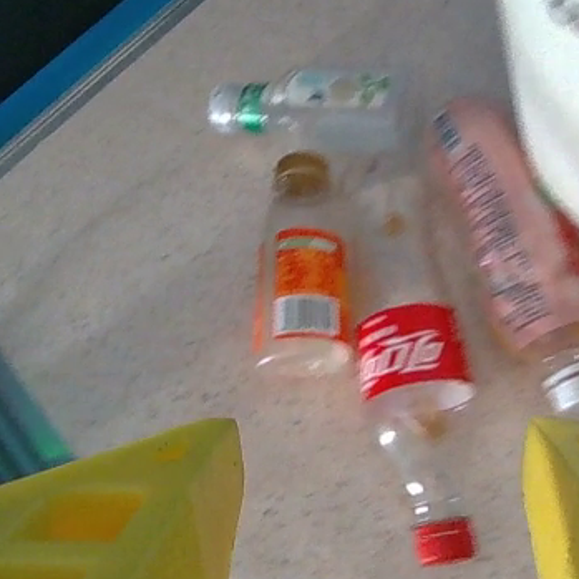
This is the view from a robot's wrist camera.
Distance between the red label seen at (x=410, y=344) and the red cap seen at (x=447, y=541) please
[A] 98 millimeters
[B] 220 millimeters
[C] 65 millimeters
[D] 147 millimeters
A
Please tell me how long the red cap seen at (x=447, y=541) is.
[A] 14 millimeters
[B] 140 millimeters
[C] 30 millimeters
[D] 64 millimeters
C
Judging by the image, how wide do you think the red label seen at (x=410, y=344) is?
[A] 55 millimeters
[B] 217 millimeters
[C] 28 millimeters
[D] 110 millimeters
A
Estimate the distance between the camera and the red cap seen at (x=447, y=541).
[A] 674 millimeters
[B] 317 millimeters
B
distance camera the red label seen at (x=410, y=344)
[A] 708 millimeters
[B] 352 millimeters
B
